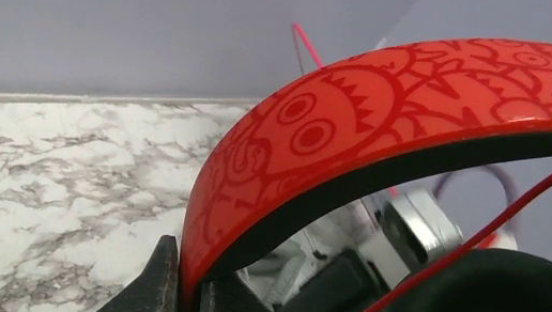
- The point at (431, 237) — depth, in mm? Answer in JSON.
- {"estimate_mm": 263}
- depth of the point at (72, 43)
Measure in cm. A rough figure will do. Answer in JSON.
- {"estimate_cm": 67}
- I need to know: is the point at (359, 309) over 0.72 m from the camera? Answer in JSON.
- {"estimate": false}
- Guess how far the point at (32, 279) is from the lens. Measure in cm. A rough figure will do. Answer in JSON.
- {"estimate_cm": 54}
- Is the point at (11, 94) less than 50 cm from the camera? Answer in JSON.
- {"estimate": false}
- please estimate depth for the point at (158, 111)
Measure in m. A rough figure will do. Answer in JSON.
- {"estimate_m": 0.81}
